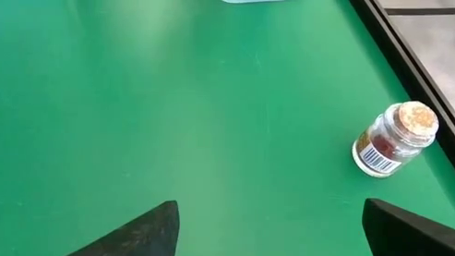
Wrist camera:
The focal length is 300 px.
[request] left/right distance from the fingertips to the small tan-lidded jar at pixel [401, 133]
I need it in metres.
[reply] right: 0.104 m
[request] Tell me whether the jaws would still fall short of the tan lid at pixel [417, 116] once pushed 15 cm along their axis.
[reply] nope
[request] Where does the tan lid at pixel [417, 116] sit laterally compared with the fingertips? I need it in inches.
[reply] right: 4.5 in
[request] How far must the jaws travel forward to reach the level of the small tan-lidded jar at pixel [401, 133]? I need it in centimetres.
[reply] 11.0 cm
